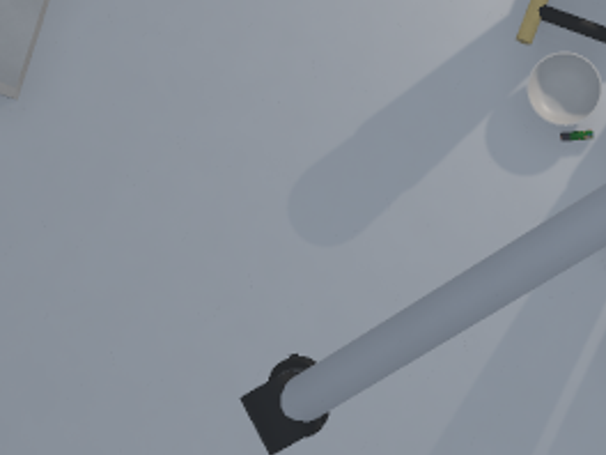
Q1. Between the spot at pixel <538, 235> and the spot at pixel <446, 361>, what's the distance?
[A] 6.3 ft
[B] 2.4 ft
[C] 10.3 ft
[D] 3.9 ft
A1. B

Q2. Estimate depth: the spot at pixel <538, 235>.
[A] 2.8 ft
[B] 1.3 ft
A2. A

Q3. Let me know the depth of the spot at pixel <506, 230>.
[A] 9.5 ft
[B] 5.1 ft
[C] 18.0 ft
A3. B

Q4. Can you tell how far the hammer near <588, 28> is from the camera?
[A] 5.0 ft
[B] 2.4 ft
A4. A

Q5. For the log: distance between the spot at pixel <535, 334> and the hammer near <588, 28>?
[A] 1.6 ft
[B] 3.1 ft
A5. A

Q6. Please estimate how far the spot at pixel <281, 414> lies from the spot at pixel <506, 230>.
[A] 15.1 ft
[B] 7.9 ft
[C] 2.2 ft
[D] 4.1 ft
A6. C

Q7. please estimate depth for the spot at pixel <568, 104>
[A] 1.3 ft
[B] 5.0 ft
[C] 2.6 ft
[D] 0.7 ft
A7. B

Q8. How much is the distance from the spot at pixel <568, 104> to the spot at pixel <223, 134>?
[A] 5.8 ft
[B] 3.2 ft
[C] 1.8 ft
[D] 1.0 ft
A8. C

